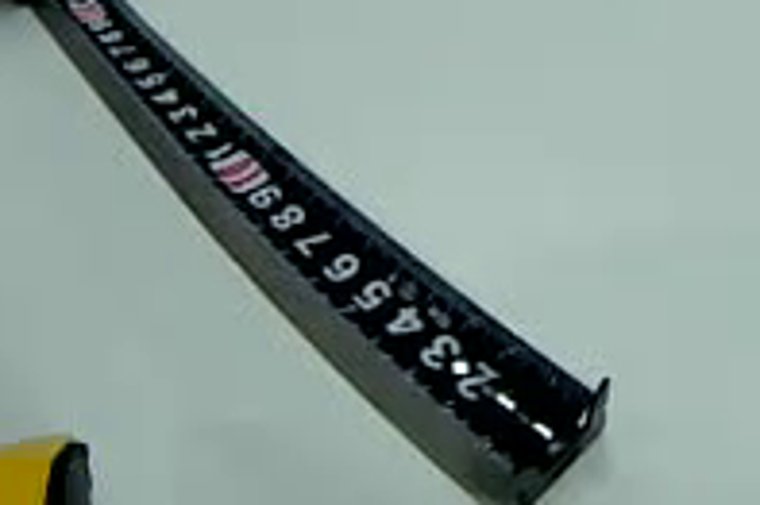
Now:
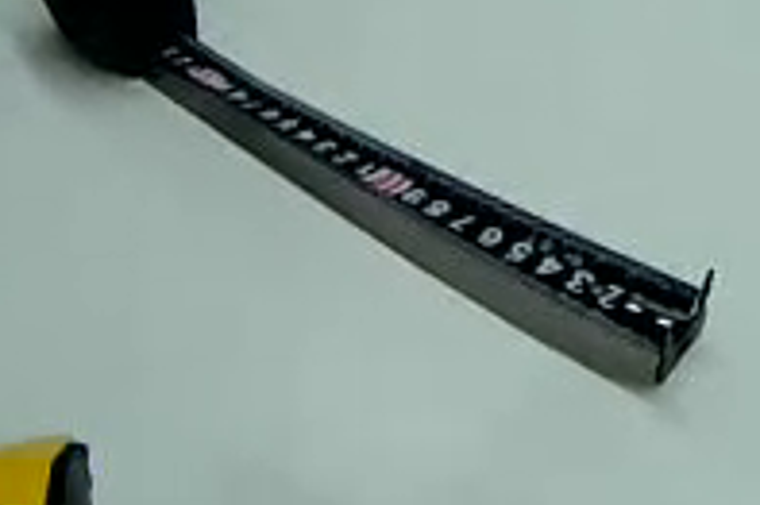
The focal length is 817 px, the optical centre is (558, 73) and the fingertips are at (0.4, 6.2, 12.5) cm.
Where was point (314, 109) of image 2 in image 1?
[185, 62]
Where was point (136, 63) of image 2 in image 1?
out of view
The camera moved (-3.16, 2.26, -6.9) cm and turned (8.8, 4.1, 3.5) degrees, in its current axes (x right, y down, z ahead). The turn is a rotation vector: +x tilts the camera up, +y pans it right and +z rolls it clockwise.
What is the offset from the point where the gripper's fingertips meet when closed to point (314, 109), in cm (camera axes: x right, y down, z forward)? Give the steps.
Same point in image 1: (185, 62)
Lens distortion: large, but it has little effect on this depth
Corrected for the turn = (185, 62) rotated by (-8.8, -4.1, -3.5) degrees = (111, 216)
Shift in x = 111 - 314 = -203 px
Pixels from centre = 111 - 558 = -447 px
Depth = (focal length * move right - pixels from centre * move ahead) / shift = (817 * (-3.16) - (-447) * (-6.9)) / (-203) = (-2581.72 - 3084.3) / (-203) = -5666.02 / (-203) = 27.9 cm
Right of the camera ~ -8.6 cm
Down from the camera ~ 1.3 cm
From the fingertips = (right, down, depth) - fingertips = (-8.6, 1.3, 27.9) - (0.4, 6.2, 12.5) = (-9.0, -4.9, 15.4) cm
Between the fingers? no
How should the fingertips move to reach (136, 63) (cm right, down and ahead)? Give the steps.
Same point in image 1: out of view, so can't triangulate
Depth ~ 29.9 cm
Right of the camera ~ -17.0 cm
Down from the camera ~ -0.4 cm
From the fingertips = (right, down, depth) - fingertips = (-17.0, -0.4, 29.9) - (0.4, 6.2, 12.5) = (-17.4, -6.6, 17.4) cm
Between the fingers? no
